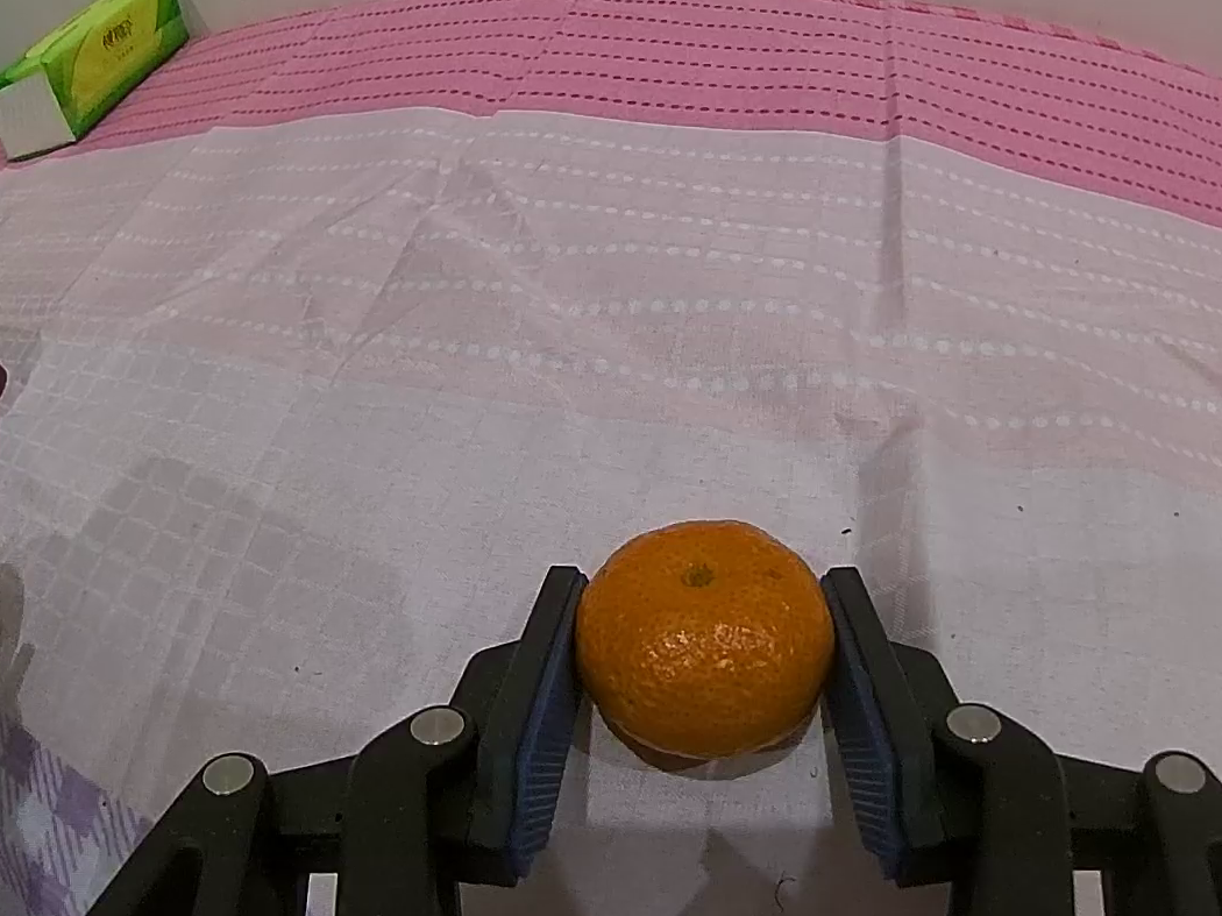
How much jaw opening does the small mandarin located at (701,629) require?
About 3.6 cm.
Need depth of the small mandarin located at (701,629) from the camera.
9.0 cm.
